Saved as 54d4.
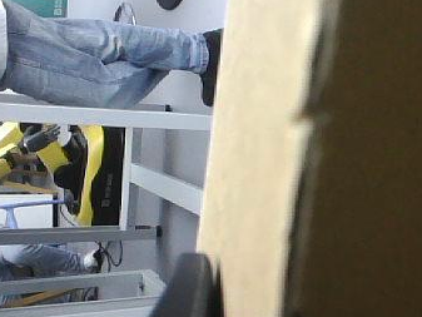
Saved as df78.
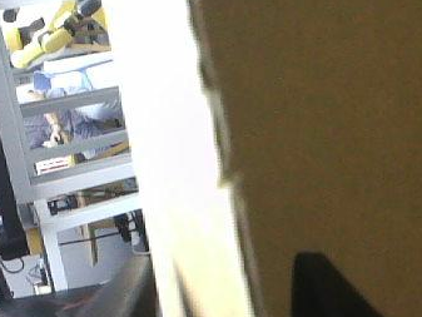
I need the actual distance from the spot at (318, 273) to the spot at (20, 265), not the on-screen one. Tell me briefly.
Just about 2.3 meters.
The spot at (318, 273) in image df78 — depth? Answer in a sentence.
It's about 0.1 meters away.
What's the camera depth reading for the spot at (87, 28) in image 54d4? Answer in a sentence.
It's roughly 2.1 meters from the lens.
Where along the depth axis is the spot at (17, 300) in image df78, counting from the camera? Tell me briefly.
2.0 meters from the camera.
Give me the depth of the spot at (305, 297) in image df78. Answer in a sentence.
That's 0.1 meters.
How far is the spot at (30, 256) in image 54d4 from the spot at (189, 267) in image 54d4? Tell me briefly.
~3.4 meters
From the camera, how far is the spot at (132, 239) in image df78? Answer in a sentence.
That's 2.5 meters.
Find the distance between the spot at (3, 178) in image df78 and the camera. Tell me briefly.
Somewhere near 1.7 meters.
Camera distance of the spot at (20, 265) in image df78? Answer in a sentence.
It's 2.3 meters away.
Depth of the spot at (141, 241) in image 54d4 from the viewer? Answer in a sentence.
The depth is 3.1 meters.
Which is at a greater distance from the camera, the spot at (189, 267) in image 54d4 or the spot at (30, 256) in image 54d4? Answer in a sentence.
I'd go with the spot at (30, 256) in image 54d4.
